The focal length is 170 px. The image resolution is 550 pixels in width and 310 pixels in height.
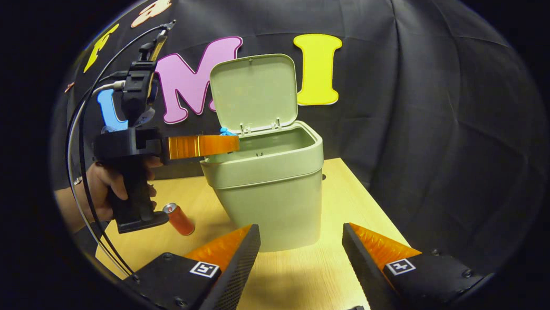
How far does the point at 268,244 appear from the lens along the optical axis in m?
0.347

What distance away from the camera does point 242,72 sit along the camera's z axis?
33.8 centimetres

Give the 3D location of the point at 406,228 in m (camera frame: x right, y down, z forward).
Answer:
(0.677, 0.448, 0.610)

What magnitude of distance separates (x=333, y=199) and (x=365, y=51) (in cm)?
62.5

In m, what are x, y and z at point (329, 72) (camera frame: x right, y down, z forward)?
(0.179, -0.330, 0.504)

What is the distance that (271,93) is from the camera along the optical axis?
0.376 metres

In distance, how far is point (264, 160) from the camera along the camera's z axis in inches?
9.70

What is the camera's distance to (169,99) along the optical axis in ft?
1.701

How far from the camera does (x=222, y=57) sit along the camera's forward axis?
0.460m

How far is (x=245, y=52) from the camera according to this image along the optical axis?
0.457 metres

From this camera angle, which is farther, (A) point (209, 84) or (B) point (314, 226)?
(A) point (209, 84)

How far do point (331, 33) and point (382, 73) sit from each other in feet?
0.874

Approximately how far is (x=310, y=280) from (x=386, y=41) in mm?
900

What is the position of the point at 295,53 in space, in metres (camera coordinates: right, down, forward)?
(0.053, -0.381, 0.467)

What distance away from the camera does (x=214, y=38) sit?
1.358 feet

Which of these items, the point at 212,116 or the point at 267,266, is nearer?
the point at 267,266

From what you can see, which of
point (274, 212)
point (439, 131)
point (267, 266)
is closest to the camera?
point (274, 212)

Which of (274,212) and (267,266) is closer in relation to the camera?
(274,212)

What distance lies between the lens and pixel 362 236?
10.2 centimetres

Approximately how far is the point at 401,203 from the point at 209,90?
1.015m

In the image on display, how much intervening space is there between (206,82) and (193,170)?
50.0 centimetres

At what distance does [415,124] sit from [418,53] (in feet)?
1.116

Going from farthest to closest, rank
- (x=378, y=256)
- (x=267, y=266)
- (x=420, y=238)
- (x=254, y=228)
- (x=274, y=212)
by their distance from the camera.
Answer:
(x=420, y=238) > (x=267, y=266) > (x=274, y=212) > (x=254, y=228) > (x=378, y=256)
